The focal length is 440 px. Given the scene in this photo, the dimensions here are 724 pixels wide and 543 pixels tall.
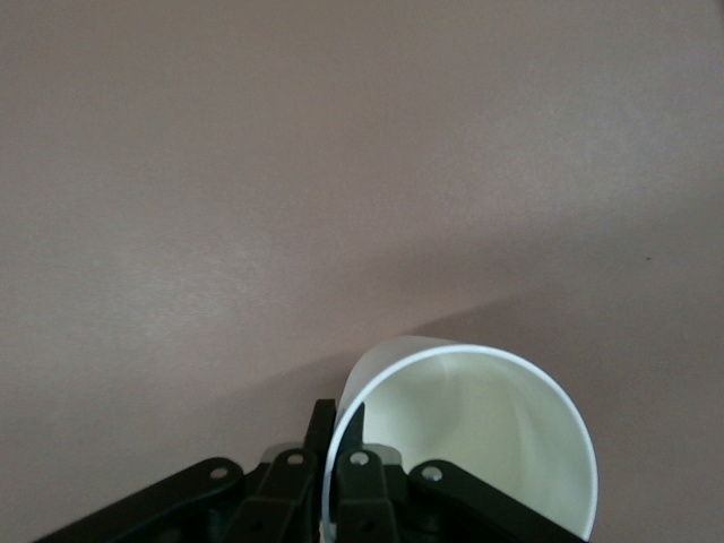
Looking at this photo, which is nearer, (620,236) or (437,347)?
(437,347)

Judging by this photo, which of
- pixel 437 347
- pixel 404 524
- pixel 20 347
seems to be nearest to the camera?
pixel 404 524

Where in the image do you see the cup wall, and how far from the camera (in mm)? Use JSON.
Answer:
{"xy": [475, 441], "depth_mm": 203}

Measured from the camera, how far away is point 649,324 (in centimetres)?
24.8

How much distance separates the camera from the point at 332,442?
0.126 metres

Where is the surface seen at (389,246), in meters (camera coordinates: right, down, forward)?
(0.013, -0.017, 0.243)

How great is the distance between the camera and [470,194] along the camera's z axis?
24.5cm

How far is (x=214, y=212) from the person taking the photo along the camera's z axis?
239mm

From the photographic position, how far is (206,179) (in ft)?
0.785

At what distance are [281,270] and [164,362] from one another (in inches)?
3.17

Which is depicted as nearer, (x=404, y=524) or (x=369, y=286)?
(x=404, y=524)

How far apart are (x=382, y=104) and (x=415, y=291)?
0.346 feet

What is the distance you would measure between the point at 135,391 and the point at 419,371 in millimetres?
154

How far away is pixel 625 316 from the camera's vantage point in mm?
248

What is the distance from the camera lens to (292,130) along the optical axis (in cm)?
24.1

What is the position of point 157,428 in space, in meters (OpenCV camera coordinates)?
(-0.113, 0.083, 0.237)

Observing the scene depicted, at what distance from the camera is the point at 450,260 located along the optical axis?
244 millimetres

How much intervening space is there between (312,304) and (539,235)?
13.2 cm
